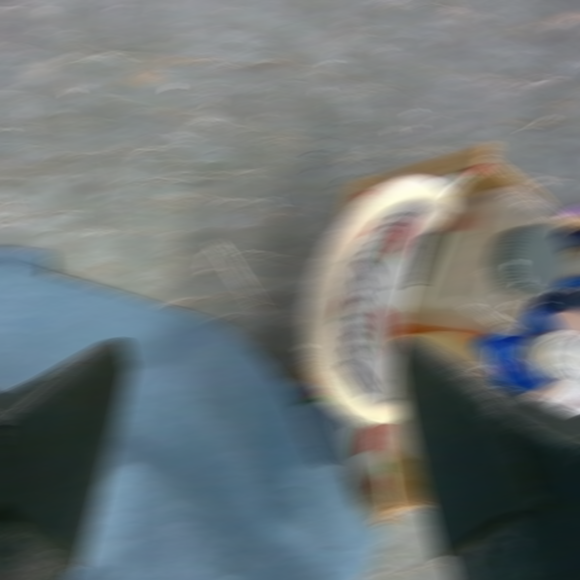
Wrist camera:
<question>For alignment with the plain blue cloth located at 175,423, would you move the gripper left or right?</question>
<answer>left</answer>
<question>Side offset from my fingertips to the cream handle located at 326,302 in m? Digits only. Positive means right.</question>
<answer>+0.023</answer>
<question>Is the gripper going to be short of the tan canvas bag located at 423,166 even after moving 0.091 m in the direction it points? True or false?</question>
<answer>True.</answer>
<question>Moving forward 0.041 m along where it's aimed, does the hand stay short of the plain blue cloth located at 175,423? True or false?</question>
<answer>True.</answer>
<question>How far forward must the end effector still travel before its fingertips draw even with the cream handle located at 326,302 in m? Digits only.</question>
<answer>0.021</answer>
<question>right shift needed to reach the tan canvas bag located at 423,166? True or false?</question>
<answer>True.</answer>
